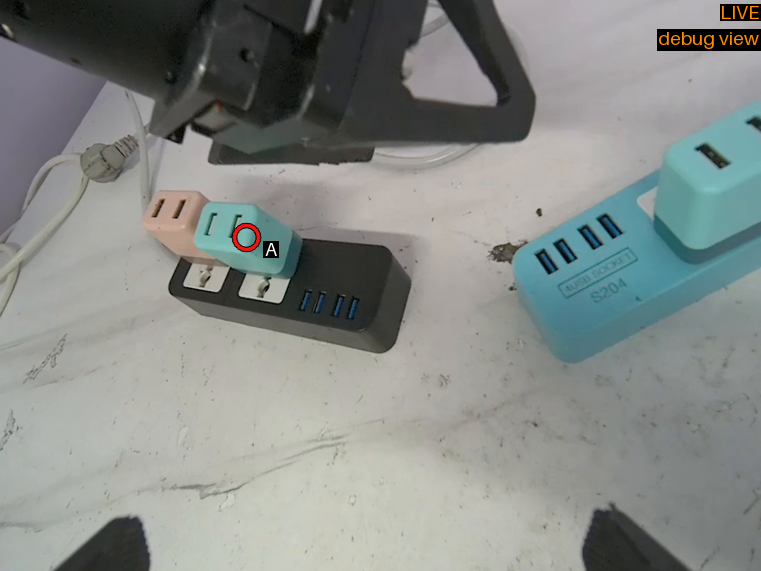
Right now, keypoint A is 0.172 metres from the gripper tips.
